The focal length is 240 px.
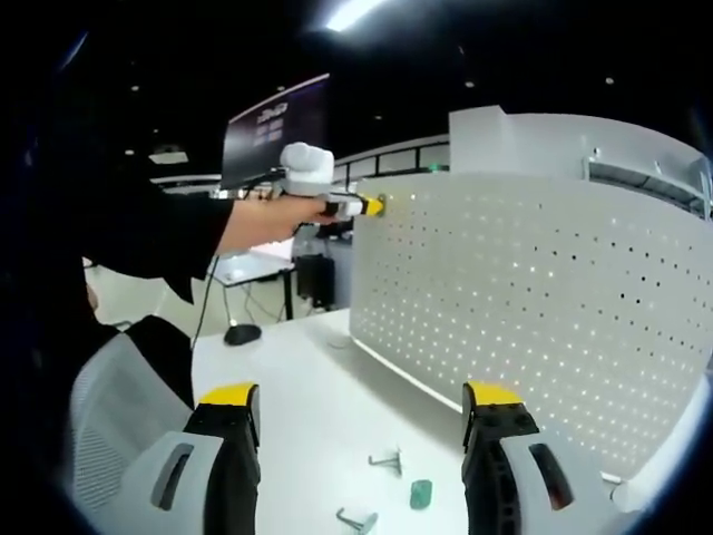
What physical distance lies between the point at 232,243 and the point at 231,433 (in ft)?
0.879

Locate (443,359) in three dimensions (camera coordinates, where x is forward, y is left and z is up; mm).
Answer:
(350, -136, -137)

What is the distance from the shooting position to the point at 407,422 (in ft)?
1.011

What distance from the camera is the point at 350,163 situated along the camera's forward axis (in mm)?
4996

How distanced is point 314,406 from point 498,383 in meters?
0.287

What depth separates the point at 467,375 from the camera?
12.40 inches

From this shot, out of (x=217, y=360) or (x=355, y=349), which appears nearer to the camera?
(x=217, y=360)

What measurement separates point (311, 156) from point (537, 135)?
2886 mm

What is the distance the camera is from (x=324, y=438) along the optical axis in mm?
273

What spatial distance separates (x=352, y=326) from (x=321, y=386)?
0.188 meters

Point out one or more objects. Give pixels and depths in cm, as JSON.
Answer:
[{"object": "table", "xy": [301, 390], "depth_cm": 37.2}]

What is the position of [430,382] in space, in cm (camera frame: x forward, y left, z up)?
(37.5, -12.5, -19.1)

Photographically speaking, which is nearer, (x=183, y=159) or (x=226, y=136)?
(x=226, y=136)

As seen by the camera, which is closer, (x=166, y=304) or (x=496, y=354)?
(x=496, y=354)

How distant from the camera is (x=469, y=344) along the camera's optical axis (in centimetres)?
31.2

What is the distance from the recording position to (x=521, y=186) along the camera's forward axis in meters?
0.224

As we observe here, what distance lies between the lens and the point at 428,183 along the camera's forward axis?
1.112ft

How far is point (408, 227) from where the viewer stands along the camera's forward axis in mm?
384
